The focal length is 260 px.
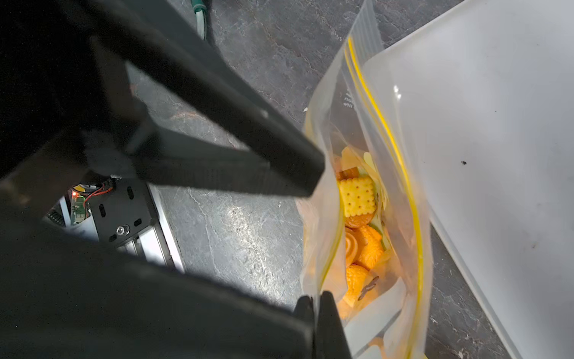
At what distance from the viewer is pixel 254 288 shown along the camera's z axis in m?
0.280

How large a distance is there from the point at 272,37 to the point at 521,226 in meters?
0.329

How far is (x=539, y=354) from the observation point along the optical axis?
207 mm

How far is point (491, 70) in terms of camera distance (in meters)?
0.244

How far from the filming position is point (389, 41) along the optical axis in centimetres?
27.9

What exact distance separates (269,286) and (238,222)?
72mm

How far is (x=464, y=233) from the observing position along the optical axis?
0.763 feet

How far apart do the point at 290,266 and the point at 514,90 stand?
285 mm

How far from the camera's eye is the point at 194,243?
304mm

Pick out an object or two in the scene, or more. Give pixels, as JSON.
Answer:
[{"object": "cookies", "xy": [357, 196]}]

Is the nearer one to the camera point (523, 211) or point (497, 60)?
point (523, 211)

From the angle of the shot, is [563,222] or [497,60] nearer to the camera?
[563,222]

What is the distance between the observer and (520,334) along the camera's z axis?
21.2 centimetres

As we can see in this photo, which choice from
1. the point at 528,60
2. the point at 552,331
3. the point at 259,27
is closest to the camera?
the point at 552,331

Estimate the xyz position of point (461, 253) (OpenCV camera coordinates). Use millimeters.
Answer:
(166, 66, 231)

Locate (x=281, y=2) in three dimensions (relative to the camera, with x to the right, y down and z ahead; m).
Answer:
(-0.006, -0.210, 0.322)

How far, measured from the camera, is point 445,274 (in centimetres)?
23.4

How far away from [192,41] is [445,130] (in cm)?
26.4
